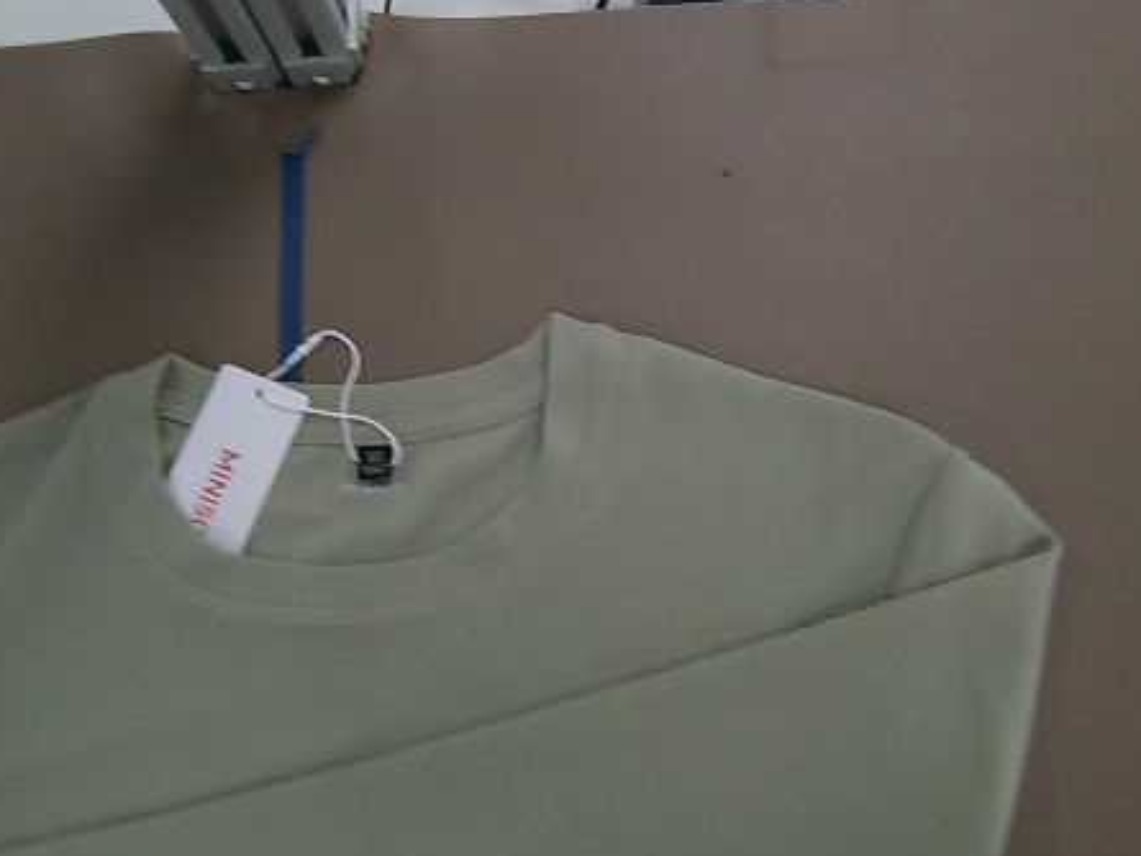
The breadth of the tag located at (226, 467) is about 1.6 inches.
